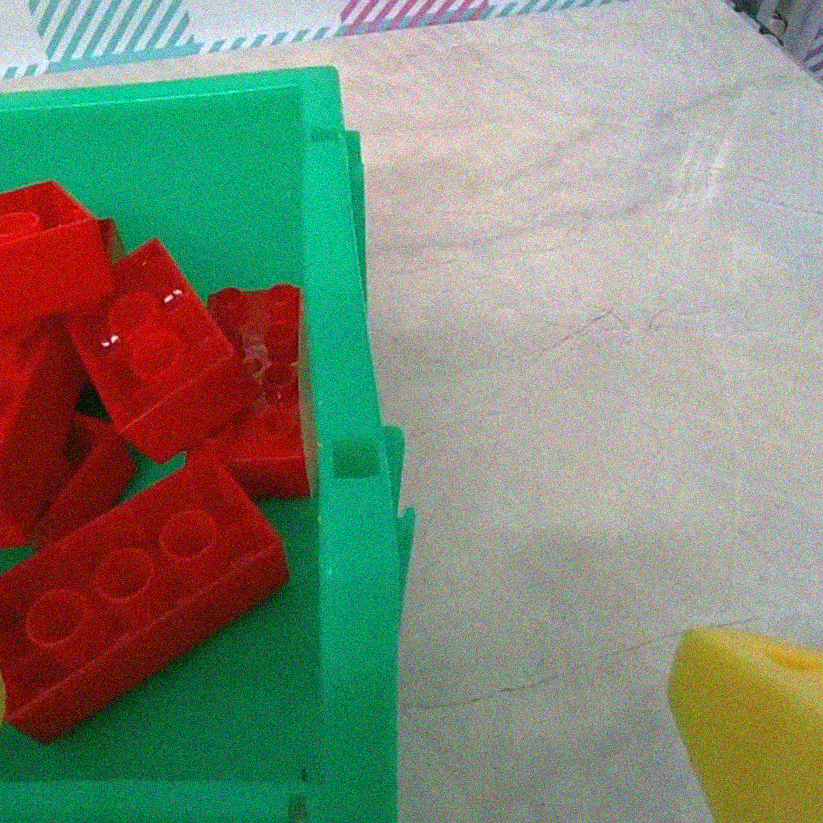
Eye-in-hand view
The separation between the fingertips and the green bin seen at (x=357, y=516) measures 21 millimetres.
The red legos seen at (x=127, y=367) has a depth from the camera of 160 millimetres.
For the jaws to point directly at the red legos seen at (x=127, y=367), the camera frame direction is up.
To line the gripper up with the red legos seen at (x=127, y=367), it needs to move 48 millimetres left.
